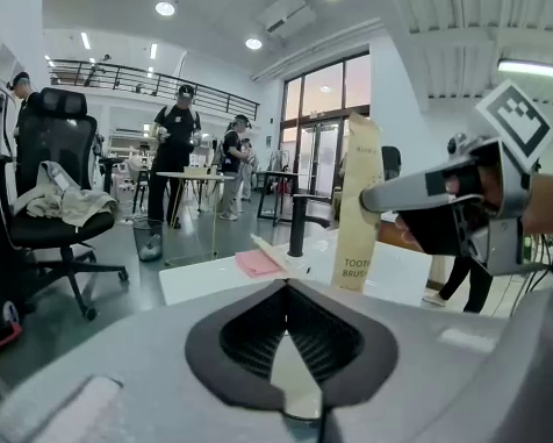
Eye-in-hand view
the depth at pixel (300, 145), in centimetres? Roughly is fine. 519 centimetres
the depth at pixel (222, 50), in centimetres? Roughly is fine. 415 centimetres
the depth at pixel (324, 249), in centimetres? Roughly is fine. 58 centimetres
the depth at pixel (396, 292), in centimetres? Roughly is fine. 34 centimetres
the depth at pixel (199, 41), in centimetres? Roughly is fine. 357 centimetres
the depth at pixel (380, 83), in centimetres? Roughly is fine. 278 centimetres
